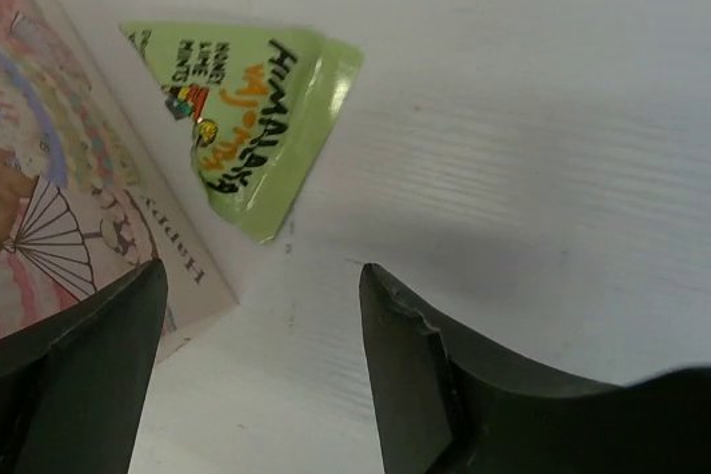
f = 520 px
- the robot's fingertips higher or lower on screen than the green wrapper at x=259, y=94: lower
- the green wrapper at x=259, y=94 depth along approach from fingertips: 8.4 centimeters
